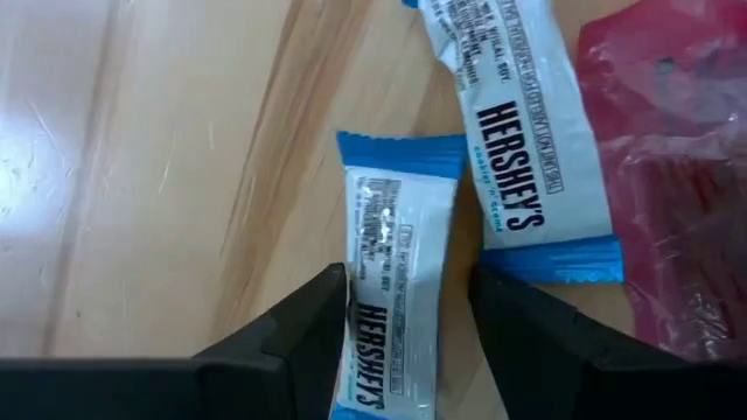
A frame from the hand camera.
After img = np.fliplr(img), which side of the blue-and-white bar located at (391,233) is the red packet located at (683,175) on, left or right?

left

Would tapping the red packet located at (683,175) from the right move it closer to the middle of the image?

yes

